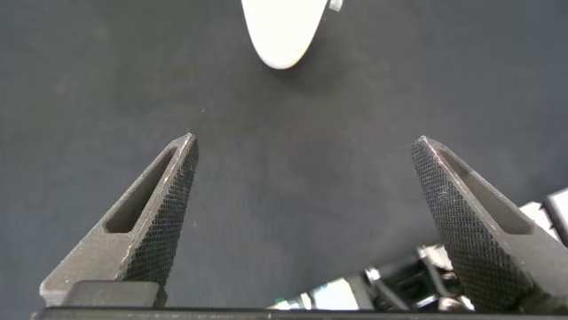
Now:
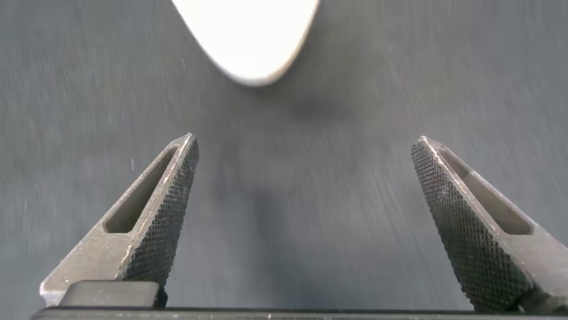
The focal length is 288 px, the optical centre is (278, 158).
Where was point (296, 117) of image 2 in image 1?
[304, 90]
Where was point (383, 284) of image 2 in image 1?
[344, 190]
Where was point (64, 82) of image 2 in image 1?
[168, 55]
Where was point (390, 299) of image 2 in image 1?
[347, 198]
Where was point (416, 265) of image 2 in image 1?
[365, 182]
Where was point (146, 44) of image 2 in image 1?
[219, 38]
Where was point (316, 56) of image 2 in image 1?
[320, 56]
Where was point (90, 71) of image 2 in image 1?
[184, 51]
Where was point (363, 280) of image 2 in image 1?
[333, 186]
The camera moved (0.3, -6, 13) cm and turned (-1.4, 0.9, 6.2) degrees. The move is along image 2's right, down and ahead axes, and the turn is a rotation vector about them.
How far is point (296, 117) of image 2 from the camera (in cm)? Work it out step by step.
In image 1: (304, 90)
Lens distortion: small
With the camera's turn undone = (304, 90) rotated by (1.4, -0.9, -6.2) degrees = (292, 80)
Disparity in y = 80 - 117 = -37 px
Pixels from centre = 80 - 158 = -78 px
Depth = (focal length * move down - pixels from centre * move ahead) / disparity = (288 * (-6) - (-78) * 13) / (-37) = (-1728 - (-1014)) / (-37) = -714 / (-37) = 19.3 cm
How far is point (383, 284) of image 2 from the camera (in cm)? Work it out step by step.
In image 1: (344, 190)
Lens distortion: small
With the camera's turn undone = (344, 190) rotated by (1.4, -0.9, -6.2) degrees = (342, 176)
Disparity in y = 176 - 284 = -108 px
Pixels from centre = 176 - 158 = 18 px
Depth = (focal length * move down - pixels from centre * move ahead) / disparity = (288 * (-6) - 18 * 13) / (-108) = (-1728 - 234) / (-108) = -1962 / (-108) = 18.2 cm
